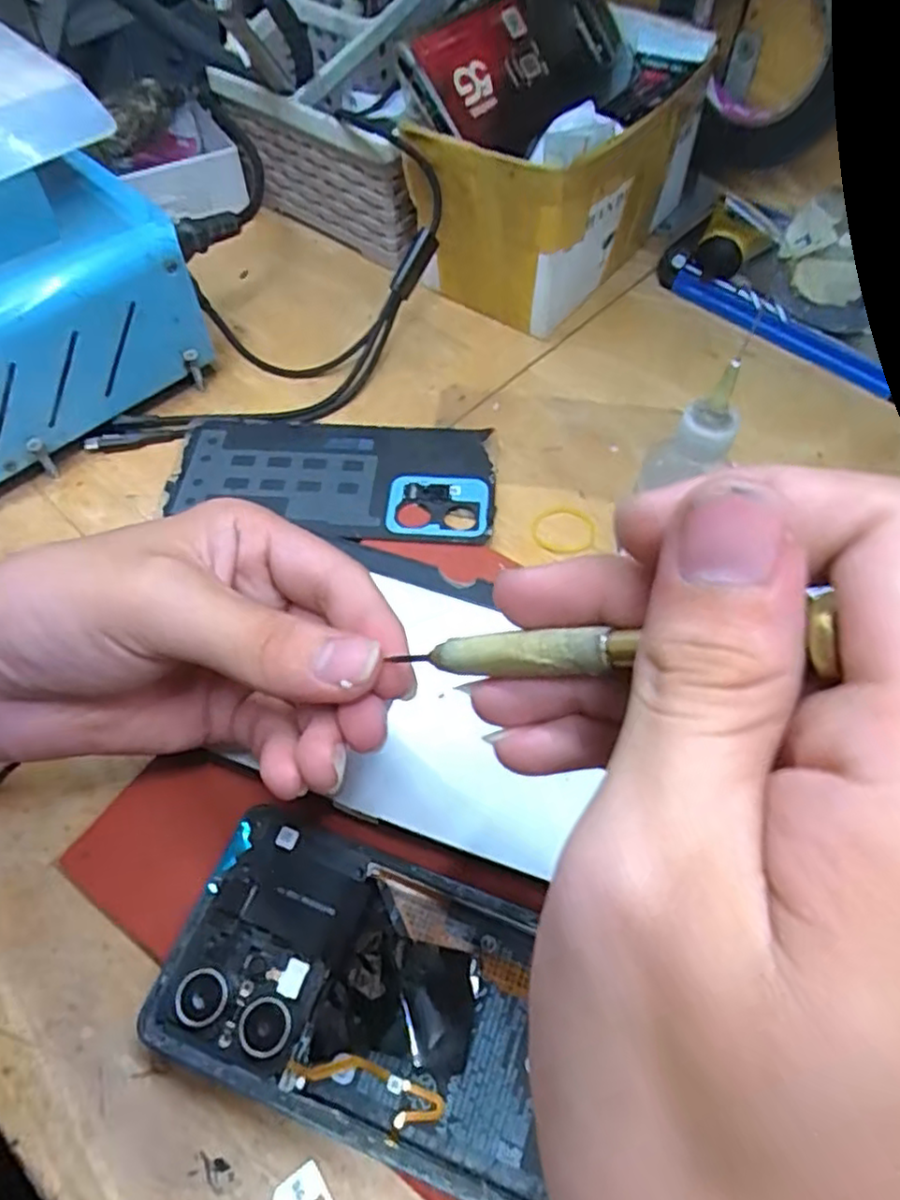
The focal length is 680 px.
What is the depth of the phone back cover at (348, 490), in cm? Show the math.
Edges: (175, 475), (495, 488)
Actual size: about 15.6 cm
Size in pixels = sqrt((495 - 175)^2 + (488 - 475)^2) = 320 px
Distance from the camera = focal length * actual size / size in pixels = 680 * 15.6 / 320 = 33.1 cm
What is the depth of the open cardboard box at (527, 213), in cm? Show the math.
Edges: (402, 132), (712, 64)
Actual size: about 18.2 cm
Size in pixels = sqrt((712 - 402)^2 + (132 - 64)^2) = 317 px
Distance from the camera = focal length * actual size / size in pixels = 680 * 18.2 / 317 = 39.0 cm
